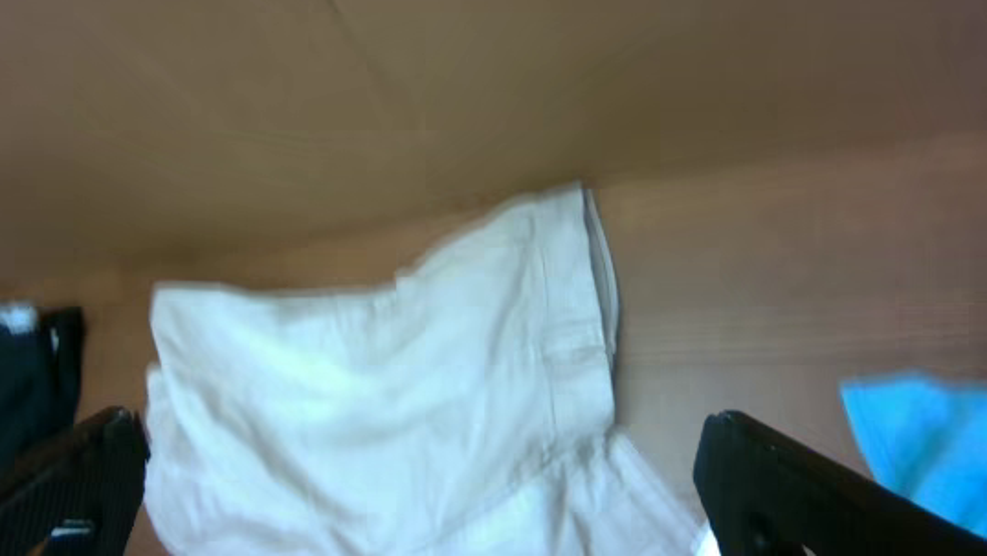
Distance from the fingertips to the light-blue garment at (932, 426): 439 millimeters.
